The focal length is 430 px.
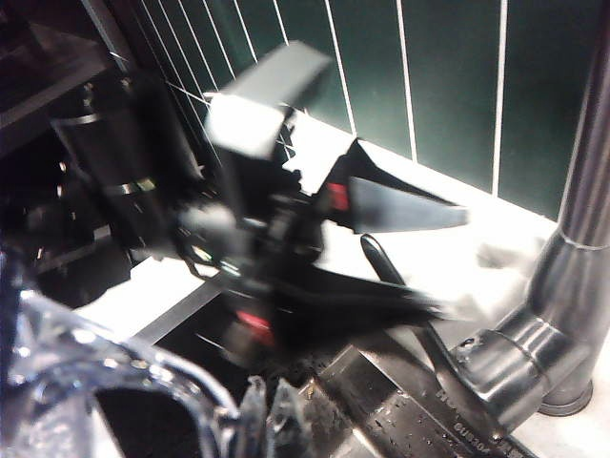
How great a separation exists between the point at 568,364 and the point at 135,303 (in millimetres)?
359

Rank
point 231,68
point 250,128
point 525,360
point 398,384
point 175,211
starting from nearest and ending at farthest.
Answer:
point 250,128 → point 525,360 → point 175,211 → point 398,384 → point 231,68

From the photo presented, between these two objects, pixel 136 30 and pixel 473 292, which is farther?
pixel 136 30

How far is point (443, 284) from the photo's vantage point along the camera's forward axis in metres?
0.350

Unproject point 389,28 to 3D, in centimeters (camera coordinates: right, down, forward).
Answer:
(5.6, -14.0, 30.7)

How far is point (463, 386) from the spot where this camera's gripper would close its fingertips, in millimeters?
136

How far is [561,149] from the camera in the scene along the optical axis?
0.844 feet

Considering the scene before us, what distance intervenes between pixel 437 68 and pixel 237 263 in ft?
0.637

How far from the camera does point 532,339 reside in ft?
0.692

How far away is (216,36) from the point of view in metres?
0.548

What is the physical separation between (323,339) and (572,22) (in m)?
0.198

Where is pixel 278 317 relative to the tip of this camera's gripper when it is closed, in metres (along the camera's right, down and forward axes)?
(-0.007, 0.008, 0.124)

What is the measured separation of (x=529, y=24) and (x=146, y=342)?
0.362 metres

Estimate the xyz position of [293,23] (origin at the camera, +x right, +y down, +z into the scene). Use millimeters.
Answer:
(-16, -186, 398)

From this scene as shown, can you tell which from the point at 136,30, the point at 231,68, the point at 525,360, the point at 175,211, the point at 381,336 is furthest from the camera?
the point at 136,30

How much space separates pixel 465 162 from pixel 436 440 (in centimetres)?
19.5

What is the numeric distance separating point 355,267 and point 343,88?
0.164 m

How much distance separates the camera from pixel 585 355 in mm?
218

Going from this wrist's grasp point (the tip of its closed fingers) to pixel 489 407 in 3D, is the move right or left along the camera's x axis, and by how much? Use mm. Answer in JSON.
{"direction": "right", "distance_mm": 90}

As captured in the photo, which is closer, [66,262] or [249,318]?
[249,318]

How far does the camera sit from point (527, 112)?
260 millimetres

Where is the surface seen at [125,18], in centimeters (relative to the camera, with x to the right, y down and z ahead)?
(-34.3, -38.7, 80.6)

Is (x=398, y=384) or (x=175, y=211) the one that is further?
(x=398, y=384)

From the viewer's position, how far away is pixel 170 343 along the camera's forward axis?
388 mm

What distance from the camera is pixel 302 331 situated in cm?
22.4

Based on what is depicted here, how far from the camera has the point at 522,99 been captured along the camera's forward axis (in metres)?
0.257

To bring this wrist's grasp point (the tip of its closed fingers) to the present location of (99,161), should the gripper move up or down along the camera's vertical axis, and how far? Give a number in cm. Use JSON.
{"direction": "up", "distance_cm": 7.1}
